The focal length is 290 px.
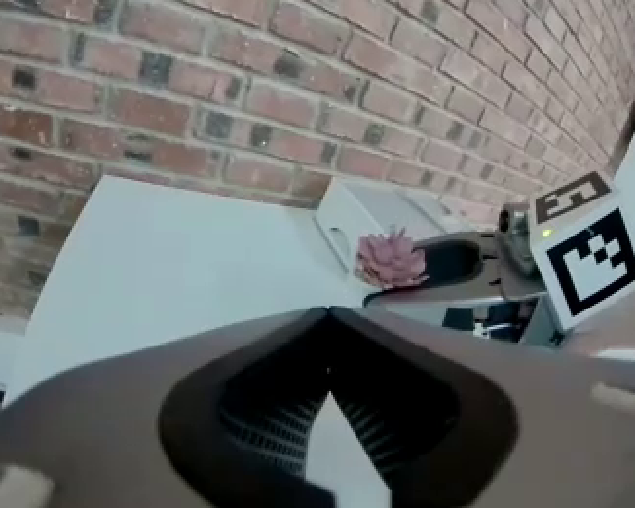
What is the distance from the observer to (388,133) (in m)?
0.484

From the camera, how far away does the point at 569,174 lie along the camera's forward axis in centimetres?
86.6

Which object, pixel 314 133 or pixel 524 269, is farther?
pixel 314 133

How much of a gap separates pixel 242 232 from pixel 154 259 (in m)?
0.131

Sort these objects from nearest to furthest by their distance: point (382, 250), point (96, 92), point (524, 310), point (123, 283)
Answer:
point (524, 310)
point (382, 250)
point (123, 283)
point (96, 92)

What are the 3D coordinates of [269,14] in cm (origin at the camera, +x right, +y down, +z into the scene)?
(-6.8, -30.7, 29.7)

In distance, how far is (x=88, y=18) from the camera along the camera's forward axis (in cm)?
22.9

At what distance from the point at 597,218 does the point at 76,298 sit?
0.386 metres

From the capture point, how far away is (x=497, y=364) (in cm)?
7.1

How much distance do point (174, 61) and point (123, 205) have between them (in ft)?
0.655

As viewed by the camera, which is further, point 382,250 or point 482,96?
point 482,96

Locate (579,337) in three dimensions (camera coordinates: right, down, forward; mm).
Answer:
(180, 71, 171)

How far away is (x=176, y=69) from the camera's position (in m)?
0.309

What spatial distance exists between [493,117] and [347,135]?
0.377 meters

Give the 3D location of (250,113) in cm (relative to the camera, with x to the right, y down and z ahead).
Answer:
(-10.0, -19.7, 38.4)

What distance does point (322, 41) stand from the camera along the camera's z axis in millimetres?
341

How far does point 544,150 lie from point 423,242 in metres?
0.777

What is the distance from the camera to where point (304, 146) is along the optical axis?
449mm

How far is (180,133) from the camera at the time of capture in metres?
0.369

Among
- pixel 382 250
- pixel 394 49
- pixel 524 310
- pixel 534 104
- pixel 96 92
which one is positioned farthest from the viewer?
pixel 534 104

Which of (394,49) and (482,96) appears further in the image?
(482,96)

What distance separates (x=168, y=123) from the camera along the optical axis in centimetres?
35.5

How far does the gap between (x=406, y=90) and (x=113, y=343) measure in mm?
524
